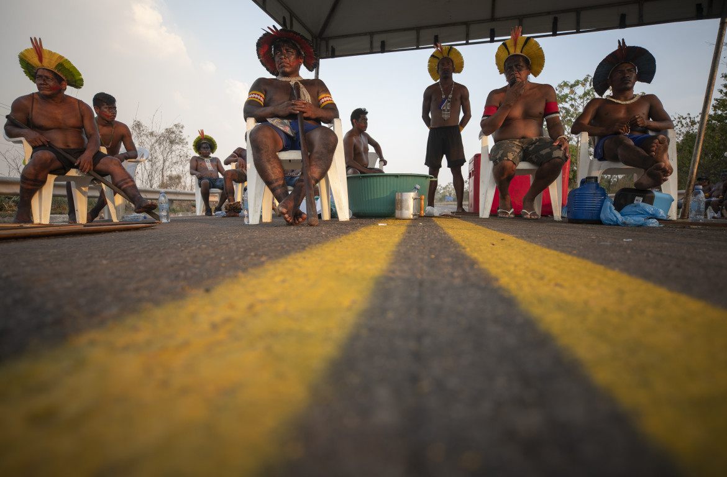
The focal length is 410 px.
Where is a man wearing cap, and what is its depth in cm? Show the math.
Pixel: (286, 113)
Endpoints: (284, 29), (294, 224)
Size in pixels = √((294 - 284)² + (224 - 29)²) = 195 px
True size ≈ 116.2 cm
Distance = focal length × true size / size in pixels = 410 × 116.2 / 195 = 244.3 cm
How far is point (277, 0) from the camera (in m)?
4.15
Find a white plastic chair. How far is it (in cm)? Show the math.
Pixel: (296, 162)
Endpoints: (247, 186), (345, 175)
Size in pixels = √((345 - 247)² + (186 - 175)²) = 99 px
True size ≈ 61.1 cm
Distance = focal length × true size / size in pixels = 410 × 61.1 / 99 = 253.0 cm
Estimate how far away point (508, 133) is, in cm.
309.1
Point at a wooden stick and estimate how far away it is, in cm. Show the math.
Pixel: (72, 165)
Endpoints: (7, 115), (158, 218)
Size in pixels = √((158 - 7)² + (218 - 115)²) = 183 px
True size ≈ 125.0 cm
Distance = focal length × true size / size in pixels = 410 × 125.0 / 183 = 280.1 cm
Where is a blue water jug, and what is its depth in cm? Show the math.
Pixel: (586, 201)
Endpoints: (578, 222), (595, 177)
Size in pixels = √((595 - 578)² + (222 - 177)²) = 48 px
True size ≈ 31.7 cm
Distance = focal length × true size / size in pixels = 410 × 31.7 / 48 = 270.8 cm
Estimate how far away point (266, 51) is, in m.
2.67
